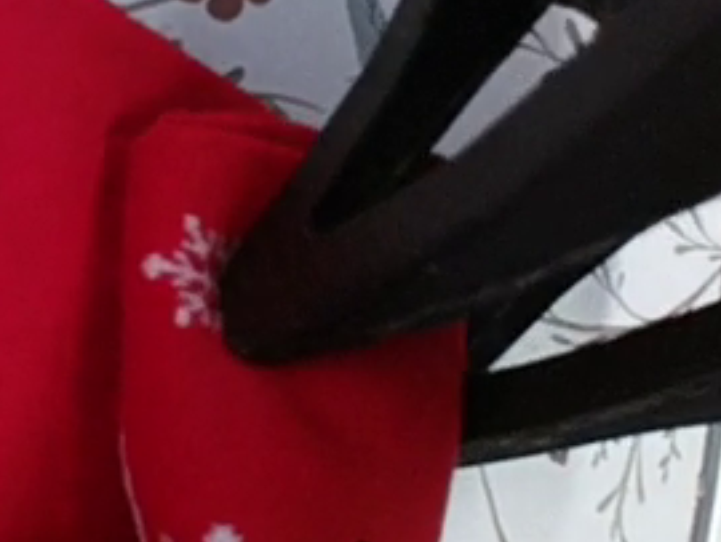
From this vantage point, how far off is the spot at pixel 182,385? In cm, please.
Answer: I'd estimate 9.5 cm.
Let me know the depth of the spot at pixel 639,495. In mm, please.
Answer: About 155 mm.
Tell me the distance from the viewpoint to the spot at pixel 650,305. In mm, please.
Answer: It's 168 mm away.
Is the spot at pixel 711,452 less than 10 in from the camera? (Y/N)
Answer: Y.
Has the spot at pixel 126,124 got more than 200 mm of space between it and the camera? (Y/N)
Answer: N.
